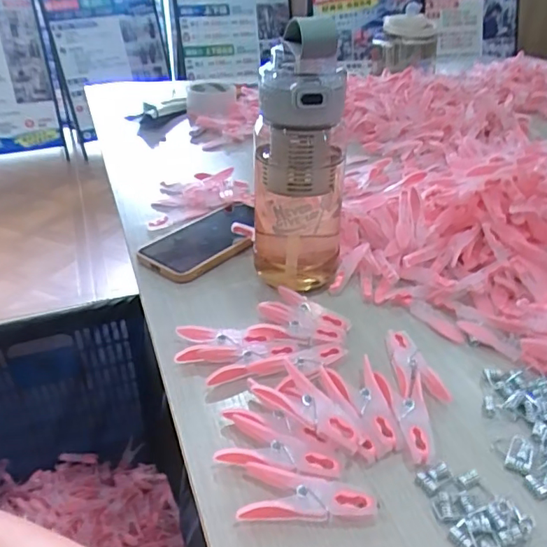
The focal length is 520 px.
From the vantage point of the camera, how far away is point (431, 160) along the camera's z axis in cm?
73.0

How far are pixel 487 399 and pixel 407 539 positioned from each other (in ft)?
0.42

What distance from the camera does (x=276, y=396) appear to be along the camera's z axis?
1.163 feet

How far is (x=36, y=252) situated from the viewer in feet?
6.28

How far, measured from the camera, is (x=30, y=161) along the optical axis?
2.47 metres

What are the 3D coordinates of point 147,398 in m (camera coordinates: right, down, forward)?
(-0.281, 0.278, 1.166)

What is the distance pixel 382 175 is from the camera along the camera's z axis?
27.41 inches

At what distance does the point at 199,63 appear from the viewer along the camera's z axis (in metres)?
2.38

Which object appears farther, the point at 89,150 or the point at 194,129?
the point at 89,150

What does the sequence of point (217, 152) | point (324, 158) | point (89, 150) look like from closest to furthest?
point (324, 158) → point (217, 152) → point (89, 150)

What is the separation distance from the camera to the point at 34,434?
1099 millimetres

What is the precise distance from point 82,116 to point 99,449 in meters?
1.88

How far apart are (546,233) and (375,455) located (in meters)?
0.28

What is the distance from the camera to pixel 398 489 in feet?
1.06

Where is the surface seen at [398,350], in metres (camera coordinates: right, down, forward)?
(0.098, 0.060, 0.414)

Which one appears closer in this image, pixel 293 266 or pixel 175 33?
pixel 293 266

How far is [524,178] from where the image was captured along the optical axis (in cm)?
52.0

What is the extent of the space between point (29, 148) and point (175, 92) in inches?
71.47

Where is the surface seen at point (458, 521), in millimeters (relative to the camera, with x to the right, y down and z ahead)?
(105, 141, 299)

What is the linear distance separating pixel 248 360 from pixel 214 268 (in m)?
0.15

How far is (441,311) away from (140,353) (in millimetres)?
798

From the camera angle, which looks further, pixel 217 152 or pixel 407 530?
pixel 217 152

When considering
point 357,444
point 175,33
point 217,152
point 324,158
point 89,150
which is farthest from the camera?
point 89,150
